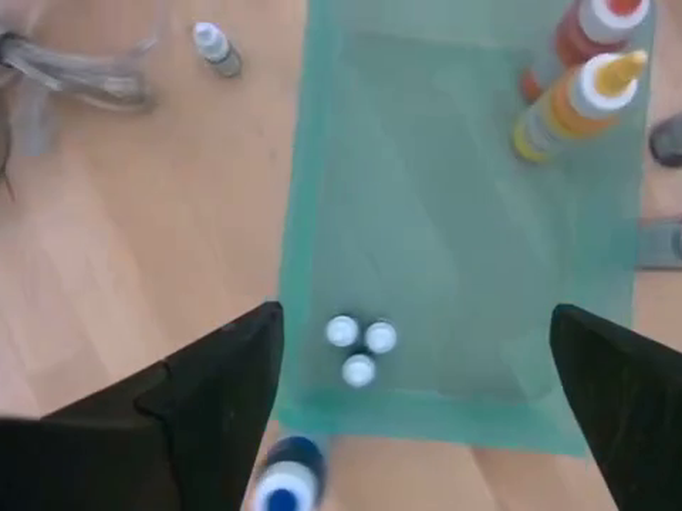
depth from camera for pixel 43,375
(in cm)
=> 32.0 cm
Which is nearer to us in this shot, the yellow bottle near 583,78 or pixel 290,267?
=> the yellow bottle near 583,78
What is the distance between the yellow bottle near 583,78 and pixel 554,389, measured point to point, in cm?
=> 19.1 cm
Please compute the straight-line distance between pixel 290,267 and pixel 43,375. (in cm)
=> 17.7 cm
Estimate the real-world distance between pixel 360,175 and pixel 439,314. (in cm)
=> 10.6 cm
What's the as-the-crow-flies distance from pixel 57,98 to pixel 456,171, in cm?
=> 27.5 cm
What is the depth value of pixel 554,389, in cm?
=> 29.2 cm
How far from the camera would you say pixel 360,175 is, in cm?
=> 31.1 cm
